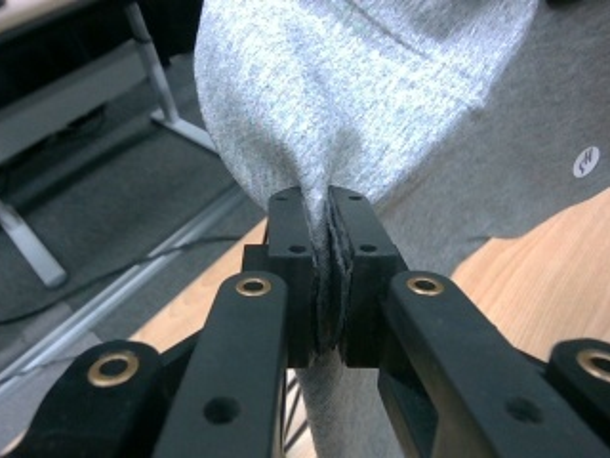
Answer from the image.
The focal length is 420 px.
From where the camera stands, is pixel (340, 296) or pixel (483, 54) closer?
Answer: pixel (340, 296)
Pixel (31, 401) or pixel (128, 60): which one is nearer the camera?
Answer: pixel (31, 401)
what is distance between pixel (483, 54) and pixel (90, 220)
I need it in metres. Just the number.
Answer: 1.58
Camera distance of pixel (204, 155), in metres? Just the number.
Answer: 1.69
Where along the depth axis is pixel (90, 220), counting from the camera, in metres? Just the number.
Answer: 1.49
What's the distance between pixel (128, 60) and pixel (31, 401), in metres? Just the number.
Answer: 1.23
So how far is pixel (340, 296) from pixel (8, 151), in metres? Just the number.
Answer: 1.64
Estimate depth: pixel (8, 151). I need it in metres. Just the number.
Answer: 1.35
